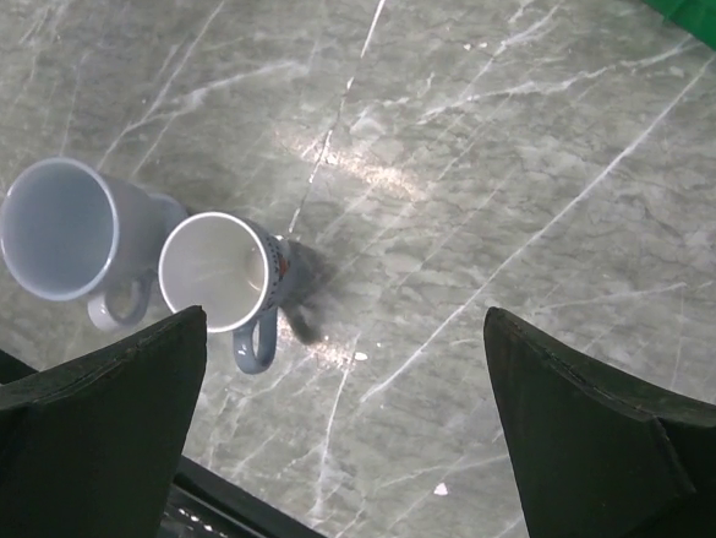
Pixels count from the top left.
1. Tell me the distance between the camera and the point at [262, 43].
a: 37 millimeters
b: 358 millimeters
c: 79 millimeters
d: 168 millimeters
b
2. Work out how far the point at [201, 409] is from the camera's viewpoint.
a: 177 millimeters
b: 375 millimeters
c: 546 millimeters
d: 258 millimeters
b
3. Of the point at [503, 169] and the point at [608, 408], which is a longer way from the camera?
a: the point at [608, 408]
b: the point at [503, 169]
b
4. Straight-line distance, the point at [262, 43] to the point at [503, 169]?
a: 430 millimeters
b: 95 millimeters
c: 45 millimeters
d: 202 millimeters
d
5. The point at [28, 188] and the point at [114, 405]: which of them is farther from the lens?
a: the point at [28, 188]
b: the point at [114, 405]
a
6. How much distance lies between the point at [114, 405] and the point at [28, 188], point to point?
a: 1039 millimeters
b: 266 millimeters
c: 134 millimeters
d: 525 millimeters
b
7. How far back from the lens is the point at [310, 81]?
a: 351 millimeters
b: 515 millimeters
a
